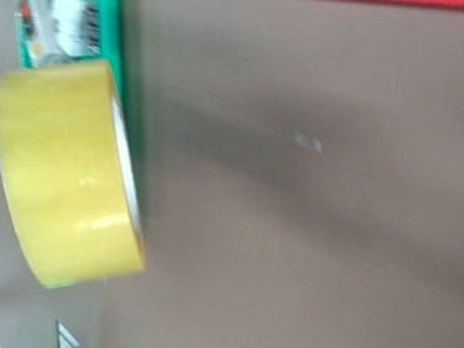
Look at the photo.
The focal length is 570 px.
Q1. I'm about to grab the tape roll seen at x=65, y=160. How wide is it? Give it in inches. Digits only.
A1. 2.1

Q2. How long would the tape roll seen at x=65, y=160 be if I held it up to a ruler? Give it in inches. Digits only.
A2. 4.1

Q3. please estimate depth for the tape roll seen at x=65, y=160
Give it in inches. Digits only.
A3. 9.8

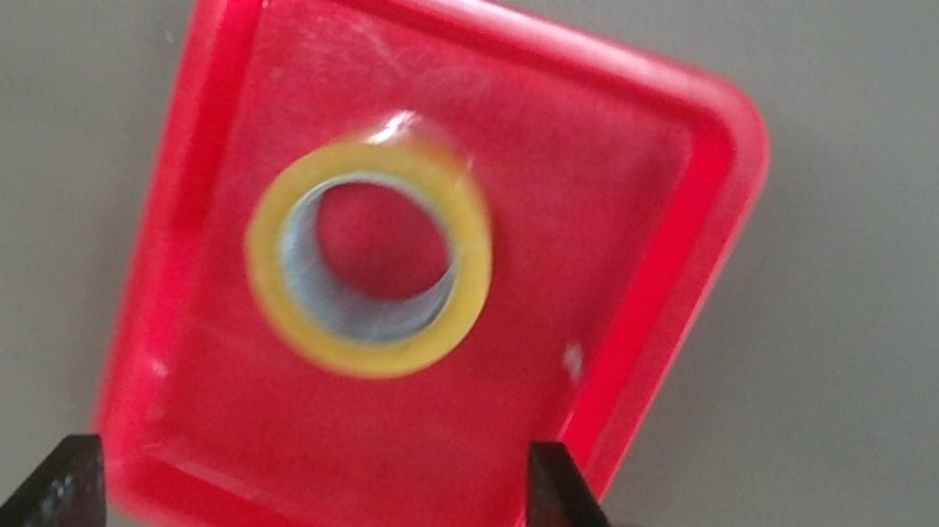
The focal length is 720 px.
Q4. please estimate depth for the tape roll seen at x=362, y=336
Give it in inches. Digits only.
A4. 13.6

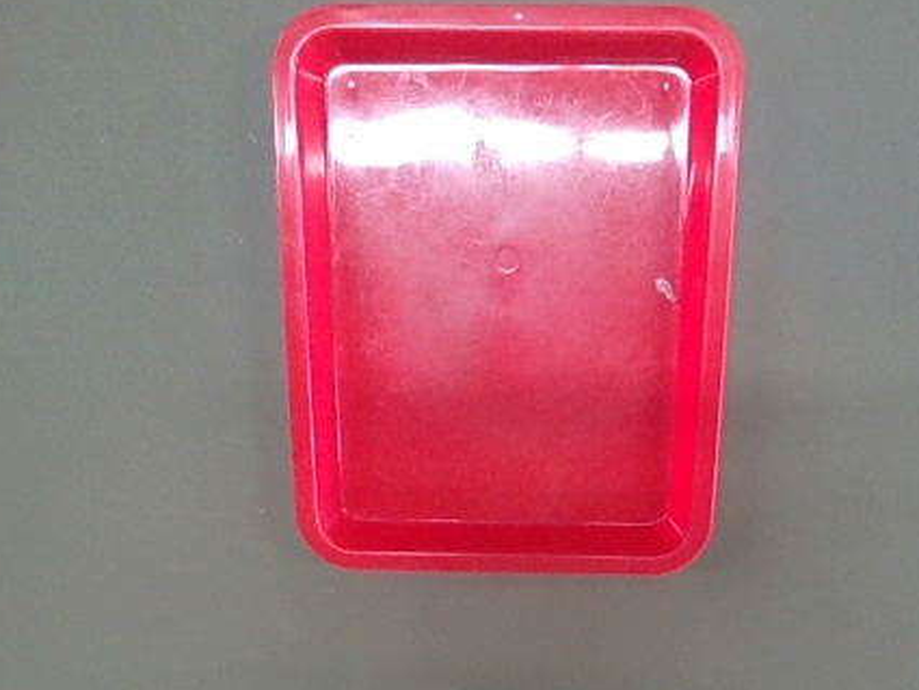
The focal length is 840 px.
Q5. please estimate depth for the red tray seen at x=507, y=178
Give it in inches. Digits only.
A5. 20.0

